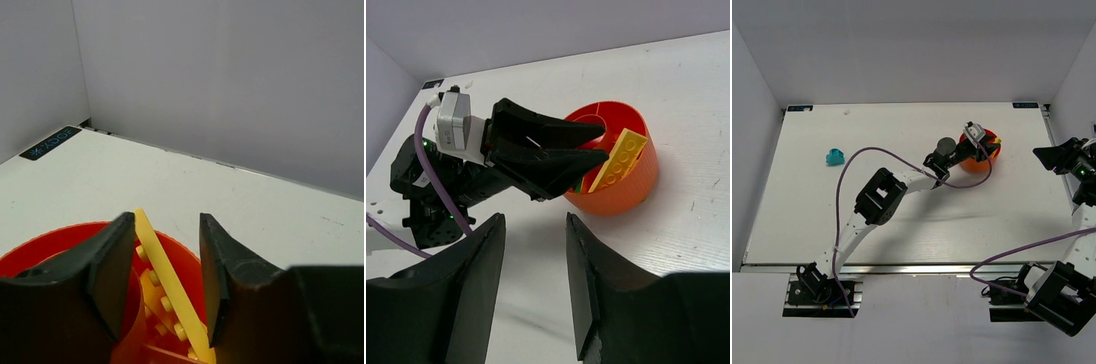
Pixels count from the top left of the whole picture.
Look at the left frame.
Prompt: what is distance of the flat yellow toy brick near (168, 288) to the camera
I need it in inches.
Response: approx. 6.3 in

